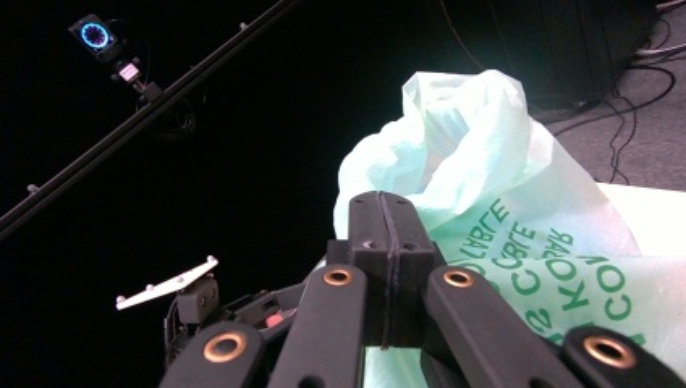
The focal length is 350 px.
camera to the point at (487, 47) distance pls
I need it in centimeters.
About 142.4 cm.
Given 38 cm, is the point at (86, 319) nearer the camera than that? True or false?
False
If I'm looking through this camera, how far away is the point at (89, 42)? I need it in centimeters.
80.8 cm from the camera.
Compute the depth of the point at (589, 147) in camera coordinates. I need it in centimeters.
It's 137.1 cm away.
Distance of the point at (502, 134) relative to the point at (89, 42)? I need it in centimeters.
Just about 98.8 cm.
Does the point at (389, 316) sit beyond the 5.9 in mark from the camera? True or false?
False
